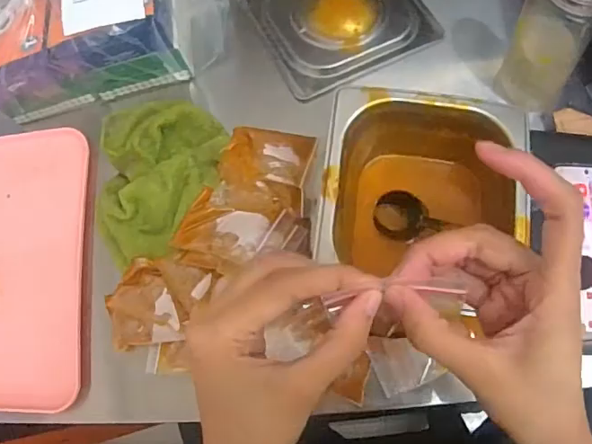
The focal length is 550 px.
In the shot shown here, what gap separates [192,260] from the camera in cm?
50.9

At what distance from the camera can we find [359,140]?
0.467 metres

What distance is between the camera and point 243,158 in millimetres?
526

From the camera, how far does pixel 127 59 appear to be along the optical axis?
1.682 ft

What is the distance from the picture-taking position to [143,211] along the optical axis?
1.663ft

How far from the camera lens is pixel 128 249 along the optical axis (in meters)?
0.511

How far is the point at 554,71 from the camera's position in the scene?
1.474 feet

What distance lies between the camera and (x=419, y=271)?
261 mm

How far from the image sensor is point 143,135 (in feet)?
1.819
